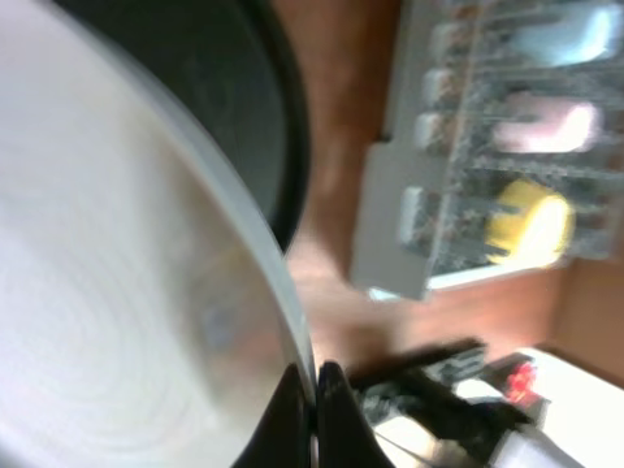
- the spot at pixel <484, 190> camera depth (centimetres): 57.6
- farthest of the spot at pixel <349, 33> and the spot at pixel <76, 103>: spot at pixel <349, 33>
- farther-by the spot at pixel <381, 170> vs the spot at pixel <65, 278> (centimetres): 32.4
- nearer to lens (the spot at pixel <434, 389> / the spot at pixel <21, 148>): spot at pixel <21, 148>
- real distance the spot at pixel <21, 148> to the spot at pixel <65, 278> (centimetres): 3.7
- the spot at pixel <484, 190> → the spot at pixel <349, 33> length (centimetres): 29.9
